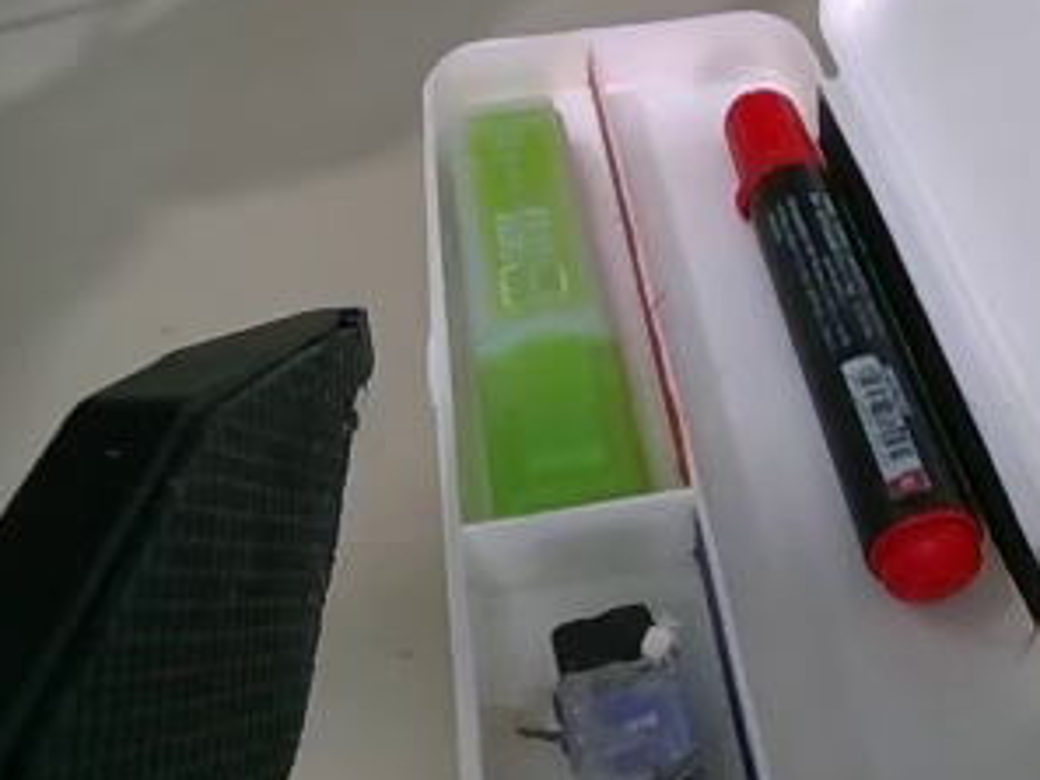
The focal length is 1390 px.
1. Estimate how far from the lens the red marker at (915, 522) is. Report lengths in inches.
8.3 inches
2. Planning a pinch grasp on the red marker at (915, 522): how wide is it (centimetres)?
1.7 centimetres
